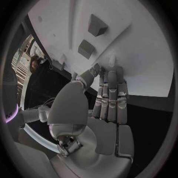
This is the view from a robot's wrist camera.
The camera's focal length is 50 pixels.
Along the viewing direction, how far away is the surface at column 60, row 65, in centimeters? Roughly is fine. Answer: ~20 centimeters
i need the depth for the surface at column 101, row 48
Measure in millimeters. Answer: ~66 millimeters
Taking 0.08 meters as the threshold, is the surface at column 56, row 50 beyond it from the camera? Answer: Yes
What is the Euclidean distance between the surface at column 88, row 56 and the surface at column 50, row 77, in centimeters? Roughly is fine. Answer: ~91 centimeters
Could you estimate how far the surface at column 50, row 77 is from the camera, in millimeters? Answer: ~689 millimeters
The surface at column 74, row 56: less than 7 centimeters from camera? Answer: No
